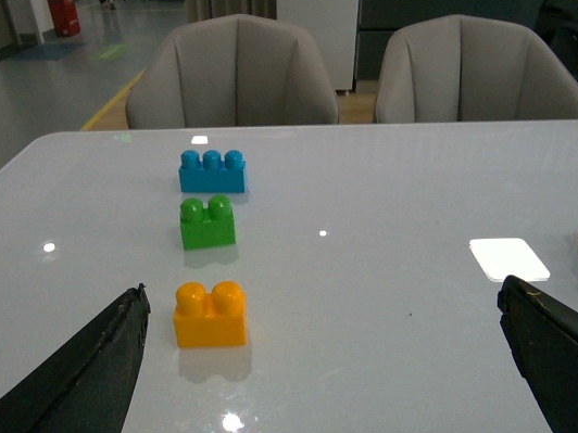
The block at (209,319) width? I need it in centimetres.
About 6.2 centimetres
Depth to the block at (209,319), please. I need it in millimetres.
About 379 millimetres
